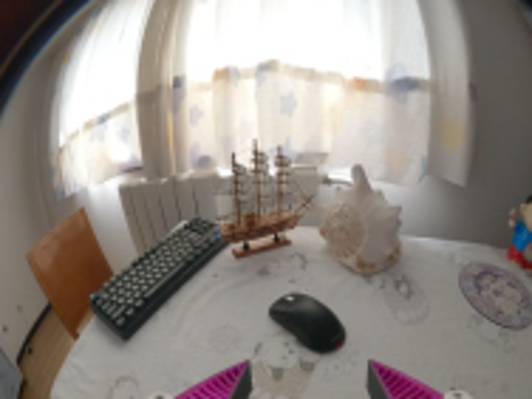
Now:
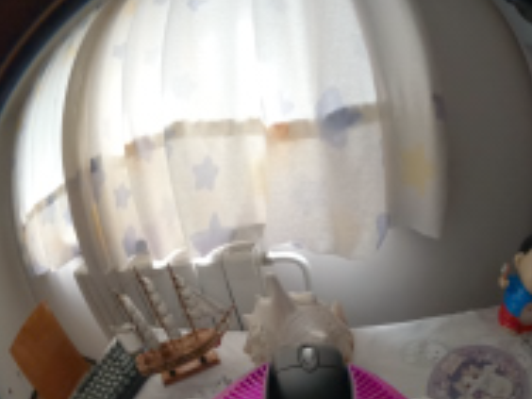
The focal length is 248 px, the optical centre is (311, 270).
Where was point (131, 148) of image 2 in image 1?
[222, 73]
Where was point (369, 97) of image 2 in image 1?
[425, 74]
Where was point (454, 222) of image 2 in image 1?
[475, 180]
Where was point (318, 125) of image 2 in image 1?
[385, 86]
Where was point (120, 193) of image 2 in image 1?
[193, 112]
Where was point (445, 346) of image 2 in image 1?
[468, 259]
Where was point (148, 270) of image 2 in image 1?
[214, 178]
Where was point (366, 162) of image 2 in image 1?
[419, 116]
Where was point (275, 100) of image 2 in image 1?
[357, 61]
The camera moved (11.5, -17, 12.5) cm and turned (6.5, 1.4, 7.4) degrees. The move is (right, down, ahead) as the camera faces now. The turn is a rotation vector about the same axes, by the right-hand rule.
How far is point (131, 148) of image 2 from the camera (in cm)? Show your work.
Match in image 1: (222, 73)
Lens distortion: too large to triangulate
Depth by eye ~ 44.4 cm
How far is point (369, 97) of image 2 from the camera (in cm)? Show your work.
Match in image 1: (425, 74)
Lens distortion: too large to triangulate
Depth by eye ~ 39.1 cm
